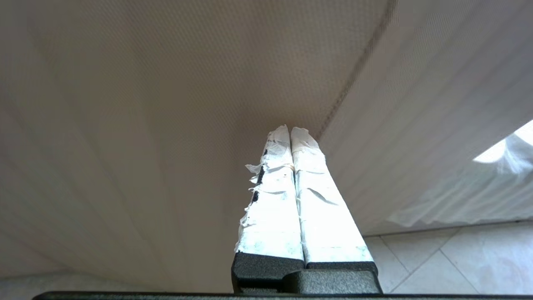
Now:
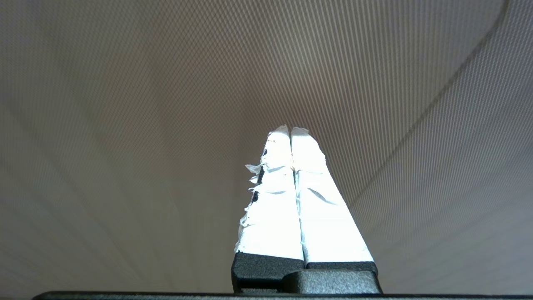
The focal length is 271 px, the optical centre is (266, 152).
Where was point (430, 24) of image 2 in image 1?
out of view
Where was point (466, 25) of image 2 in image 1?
out of view
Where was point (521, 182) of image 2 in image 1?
[409, 73]
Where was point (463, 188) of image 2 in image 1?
[370, 84]
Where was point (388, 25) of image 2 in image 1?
out of view
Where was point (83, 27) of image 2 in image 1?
out of view
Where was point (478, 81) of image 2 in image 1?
out of view
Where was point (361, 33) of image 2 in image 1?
out of view
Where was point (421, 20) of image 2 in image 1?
out of view
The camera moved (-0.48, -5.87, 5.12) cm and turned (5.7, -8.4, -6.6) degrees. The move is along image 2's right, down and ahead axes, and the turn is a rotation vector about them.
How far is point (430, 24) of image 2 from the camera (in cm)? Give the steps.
Same point in image 1: out of view, so can't triangulate
Depth by eye: about 11.9 cm
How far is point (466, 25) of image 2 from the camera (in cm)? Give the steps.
Same point in image 1: out of view, so can't triangulate
Depth by eye: about 11.6 cm
